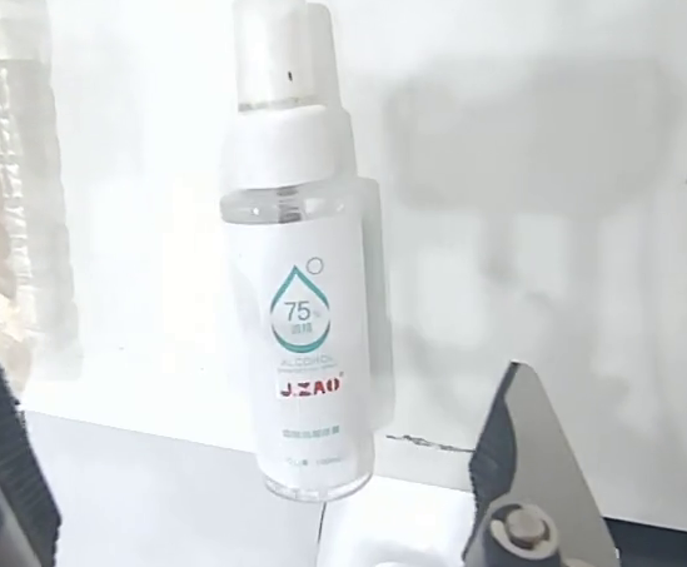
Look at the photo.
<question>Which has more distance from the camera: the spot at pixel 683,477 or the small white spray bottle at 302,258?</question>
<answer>the spot at pixel 683,477</answer>
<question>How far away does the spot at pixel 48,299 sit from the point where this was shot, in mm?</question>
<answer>211 mm</answer>
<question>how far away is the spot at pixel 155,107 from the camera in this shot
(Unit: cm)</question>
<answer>18.6 cm</answer>
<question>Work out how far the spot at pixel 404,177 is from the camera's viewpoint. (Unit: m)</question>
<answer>0.186 m</answer>
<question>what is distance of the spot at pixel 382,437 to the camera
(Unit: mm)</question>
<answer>214 mm</answer>
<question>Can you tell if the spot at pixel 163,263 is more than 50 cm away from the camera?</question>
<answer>no</answer>
